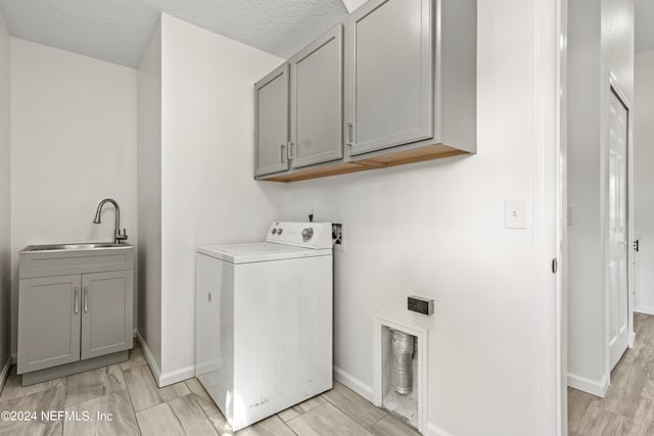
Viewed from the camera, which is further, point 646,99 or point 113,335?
point 646,99

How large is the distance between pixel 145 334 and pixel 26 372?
0.71 meters

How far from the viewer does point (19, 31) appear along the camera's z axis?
2.33 meters

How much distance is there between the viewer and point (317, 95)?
1.88 metres

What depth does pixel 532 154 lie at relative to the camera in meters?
1.27

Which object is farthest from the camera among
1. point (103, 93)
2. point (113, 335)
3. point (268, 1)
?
point (103, 93)

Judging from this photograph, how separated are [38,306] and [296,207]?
186cm

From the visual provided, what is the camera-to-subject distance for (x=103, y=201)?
2.69 m

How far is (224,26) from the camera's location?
2.25 meters

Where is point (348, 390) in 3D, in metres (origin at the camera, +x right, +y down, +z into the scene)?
(0.14, 1.12, 2.07)

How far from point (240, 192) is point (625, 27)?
3.39 m

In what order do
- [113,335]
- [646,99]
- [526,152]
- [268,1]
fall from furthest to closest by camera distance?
[646,99]
[113,335]
[268,1]
[526,152]

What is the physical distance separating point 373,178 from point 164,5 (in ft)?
5.67

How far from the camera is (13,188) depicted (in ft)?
7.98

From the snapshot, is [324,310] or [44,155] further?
[44,155]

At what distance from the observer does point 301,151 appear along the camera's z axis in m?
2.01

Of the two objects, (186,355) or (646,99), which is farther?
(646,99)

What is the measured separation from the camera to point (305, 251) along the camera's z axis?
76.6 inches

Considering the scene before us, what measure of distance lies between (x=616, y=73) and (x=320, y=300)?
2722 millimetres

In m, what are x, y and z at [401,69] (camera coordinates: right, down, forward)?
(0.32, -0.65, 1.40)

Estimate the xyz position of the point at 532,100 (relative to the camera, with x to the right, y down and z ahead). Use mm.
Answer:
(820, -468, 1274)

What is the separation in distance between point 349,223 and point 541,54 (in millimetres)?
1284

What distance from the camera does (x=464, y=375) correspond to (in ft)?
4.90
